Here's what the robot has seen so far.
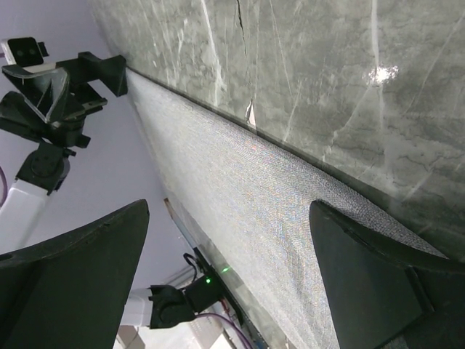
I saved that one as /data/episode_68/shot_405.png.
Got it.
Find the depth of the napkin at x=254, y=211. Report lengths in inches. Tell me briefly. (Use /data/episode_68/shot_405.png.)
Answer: Somewhere near 9.2 inches.
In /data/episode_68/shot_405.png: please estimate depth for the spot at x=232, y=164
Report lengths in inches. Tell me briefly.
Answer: About 8.9 inches from the camera.
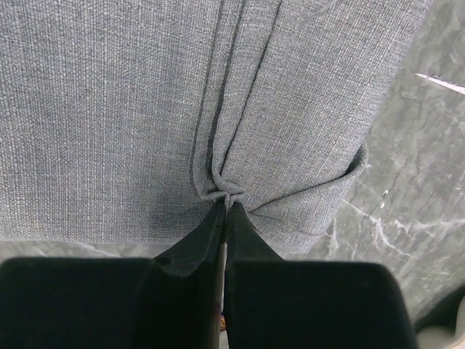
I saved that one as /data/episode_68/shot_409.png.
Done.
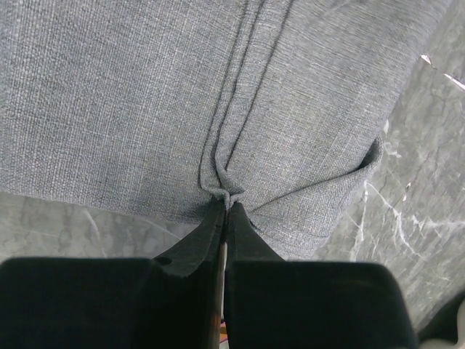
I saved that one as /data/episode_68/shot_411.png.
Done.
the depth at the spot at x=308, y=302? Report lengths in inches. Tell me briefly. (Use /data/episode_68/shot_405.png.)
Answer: 8.6 inches.
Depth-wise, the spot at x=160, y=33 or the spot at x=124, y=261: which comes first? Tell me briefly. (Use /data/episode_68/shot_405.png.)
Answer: It's the spot at x=124, y=261.
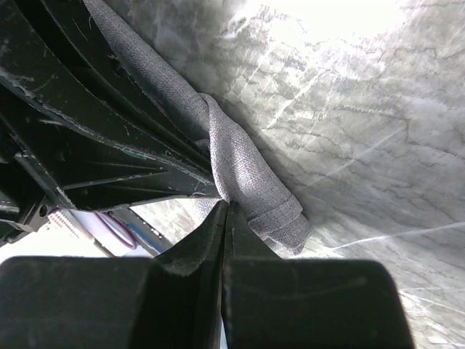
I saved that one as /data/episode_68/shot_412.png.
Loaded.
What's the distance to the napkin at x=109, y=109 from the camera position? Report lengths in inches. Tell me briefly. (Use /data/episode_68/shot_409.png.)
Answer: It's 4.6 inches away.
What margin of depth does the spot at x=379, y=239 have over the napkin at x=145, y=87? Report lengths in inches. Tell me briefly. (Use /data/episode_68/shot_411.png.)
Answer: The spot at x=379, y=239 is 3.9 inches farther back.
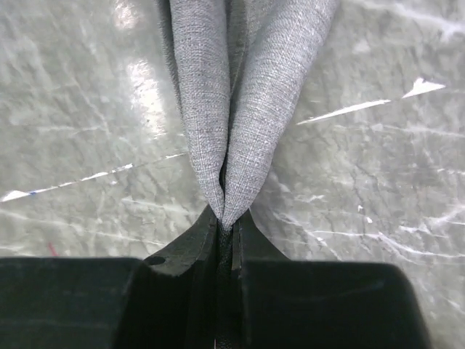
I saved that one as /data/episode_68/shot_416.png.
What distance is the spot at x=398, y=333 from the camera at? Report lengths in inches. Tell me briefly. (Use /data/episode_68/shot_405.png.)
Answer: Its depth is about 2.8 inches.
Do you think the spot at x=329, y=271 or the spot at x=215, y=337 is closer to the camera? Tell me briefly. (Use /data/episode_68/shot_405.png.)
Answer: That would be the spot at x=329, y=271.
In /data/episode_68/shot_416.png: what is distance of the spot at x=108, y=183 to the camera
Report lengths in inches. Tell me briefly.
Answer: I'd estimate 8.2 inches.
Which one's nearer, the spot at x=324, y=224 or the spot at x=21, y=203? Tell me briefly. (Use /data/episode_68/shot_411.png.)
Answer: The closer one is the spot at x=21, y=203.
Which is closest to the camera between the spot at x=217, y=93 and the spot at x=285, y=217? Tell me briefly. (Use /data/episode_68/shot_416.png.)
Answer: Looks like the spot at x=217, y=93.
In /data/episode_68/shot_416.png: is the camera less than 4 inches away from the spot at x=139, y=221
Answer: no
